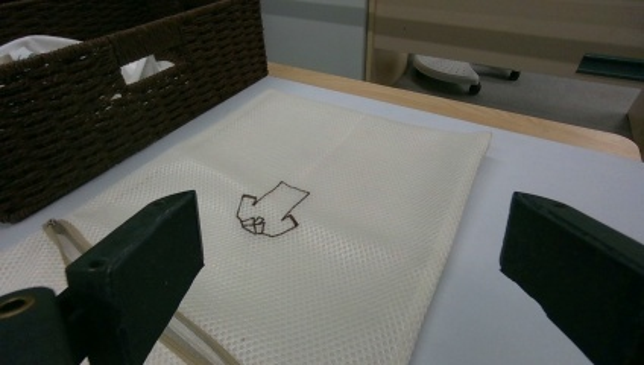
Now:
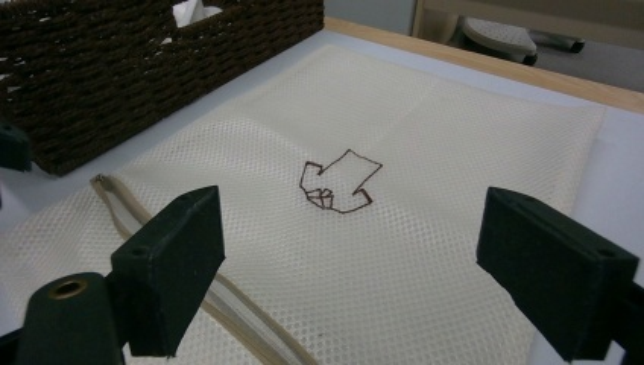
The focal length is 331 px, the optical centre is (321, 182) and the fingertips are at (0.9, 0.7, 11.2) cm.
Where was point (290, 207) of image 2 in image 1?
[227, 235]
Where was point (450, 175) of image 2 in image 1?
[367, 197]
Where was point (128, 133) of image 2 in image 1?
[81, 180]
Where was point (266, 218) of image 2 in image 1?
[204, 246]
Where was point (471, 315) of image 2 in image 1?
[372, 317]
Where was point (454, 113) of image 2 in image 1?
[376, 144]
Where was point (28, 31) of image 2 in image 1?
out of view
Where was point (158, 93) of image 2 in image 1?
[110, 142]
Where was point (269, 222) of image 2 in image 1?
[207, 249]
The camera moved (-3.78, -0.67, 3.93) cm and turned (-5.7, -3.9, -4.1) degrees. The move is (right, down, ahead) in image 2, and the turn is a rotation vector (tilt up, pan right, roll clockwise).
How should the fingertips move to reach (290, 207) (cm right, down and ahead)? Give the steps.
Same point in image 1: (227, 235)
Lens distortion: small
Corrected for the turn = (227, 235) rotated by (5.7, 3.9, 4.1) degrees = (249, 195)
Shift in x = 249 - 290 = -41 px
Pixels from centre = 249 - 321 = -72 px
Depth = (focal length * move right - pixels from centre * move ahead) / shift = (331 * (-3.78) - (-72) * 3.93) / (-41) = (-1251.18 - (-282.96)) / (-41) = -968.22 / (-41) = 23.6 cm
Right of the camera = (x - centre x) * depth / focal length = (290 - 321) * 23.6 / 331 = -2.2 cm
Down from the camera = (y - centre y) * depth / focal length = (207 - 182) * 23.6 / 331 = 1.8 cm
Offset = (right, down, depth) - fingertips = (-2.2, 1.8, 23.6) - (0.9, 0.7, 11.2) = (-3.1, 1.1, 12.4) cm
Between the fingers? no
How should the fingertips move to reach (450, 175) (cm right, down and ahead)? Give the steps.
Same point in image 1: (367, 197)
Lens distortion: small
Corrected for the turn = (367, 197) rotated by (5.7, 3.9, 4.1) degrees = (390, 168)
Shift in x = 390 - 450 = -60 px
Pixels from centre = 390 - 321 = 69 px
Depth = (focal length * move right - pixels from centre * move ahead) / shift = (331 * (-3.78) - 69 * 3.93) / (-60) = (-1251.18 - 271.17) / (-60) = -1522.35 / (-60) = 25.4 cm
Right of the camera = (x - centre x) * depth / focal length = (450 - 321) * 25.4 / 331 = 9.9 cm
Down from the camera = (y - centre y) * depth / focal length = (175 - 182) * 25.4 / 331 = -0.5 cm
Offset = (right, down, depth) - fingertips = (9.9, -0.5, 25.4) - (0.9, 0.7, 11.2) = (9.0, -1.2, 14.2) cm
Between the fingers? no
